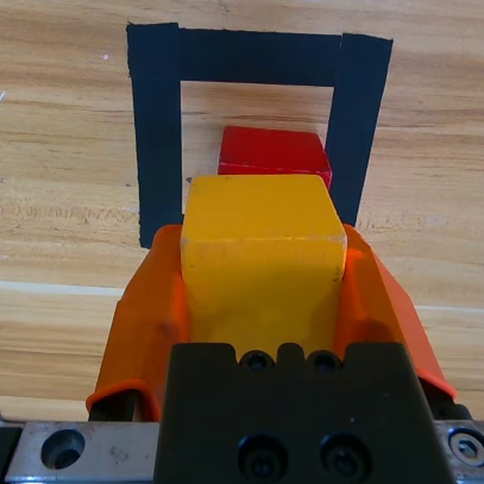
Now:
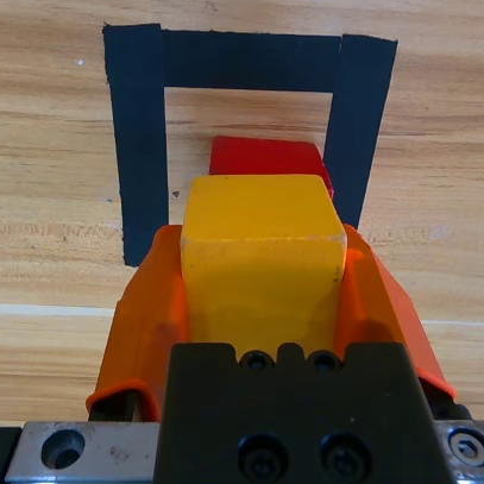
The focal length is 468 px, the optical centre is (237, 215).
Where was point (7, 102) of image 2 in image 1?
[38, 93]
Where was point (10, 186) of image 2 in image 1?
[37, 170]
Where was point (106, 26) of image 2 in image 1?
[129, 25]
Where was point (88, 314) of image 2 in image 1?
[105, 294]
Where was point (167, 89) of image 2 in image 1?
[182, 83]
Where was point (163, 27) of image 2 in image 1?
[180, 26]
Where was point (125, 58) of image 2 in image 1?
[145, 54]
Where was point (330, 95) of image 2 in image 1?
[331, 89]
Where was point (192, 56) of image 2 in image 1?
[205, 52]
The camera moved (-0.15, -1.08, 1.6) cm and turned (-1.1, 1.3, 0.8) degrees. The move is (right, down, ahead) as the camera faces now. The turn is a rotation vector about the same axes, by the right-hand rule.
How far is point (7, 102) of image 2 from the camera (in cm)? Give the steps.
Match in image 1: (38, 93)
Lens distortion: small
With the camera's turn undone = (38, 93) rotated by (1.1, -1.3, -0.8) degrees = (22, 85)
Parallax in y = 85 - 102 = -17 px
Pixels from centre = 85 - 215 = -130 px
Depth = (focal length * move down - pixels from centre * move ahead) / parallax = (468 * (-1.08) - (-130) * 1.6) / (-17) = (-505.44 - (-208)) / (-17) = -297.44 / (-17) = 17.5 cm
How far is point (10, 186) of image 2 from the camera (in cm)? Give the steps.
Match in image 1: (37, 170)
Lens distortion: small
With the camera's turn undone = (37, 170) rotated by (1.1, -1.3, -0.8) degrees = (23, 163)
Parallax in y = 163 - 186 = -23 px
Pixels from centre = 163 - 215 = -52 px
Depth = (focal length * move down - pixels from centre * move ahead) / parallax = (468 * (-1.08) - (-52) * 1.6) / (-23) = (-505.44 - (-83.2)) / (-23) = -422.24 / (-23) = 18.4 cm
